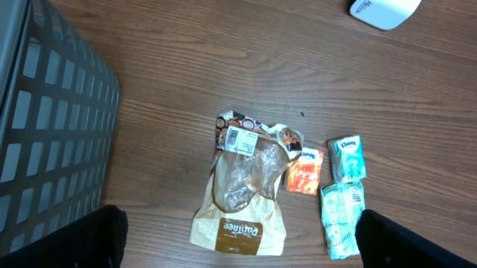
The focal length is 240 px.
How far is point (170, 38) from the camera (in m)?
0.398
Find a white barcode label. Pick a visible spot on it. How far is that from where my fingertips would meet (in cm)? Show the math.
Where the fingertips would meet: at (237, 220), depth ≈ 9.5 cm
White barcode label: at (241, 140), depth ≈ 37.8 cm
Ahead = object depth - fingertip depth = 37.8 - 9.5 = 28.3 cm
Right of the fingertips ≈ 0.3 cm
Down from the fingertips ≈ -2.5 cm
Straight-line distance = sqrt(ahead^2 + right^2 + down^2) = sqrt(28.3^2 + 0.3^2 + (-2.5)^2) = 28.4 cm
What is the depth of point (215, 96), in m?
0.404
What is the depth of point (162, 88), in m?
0.396
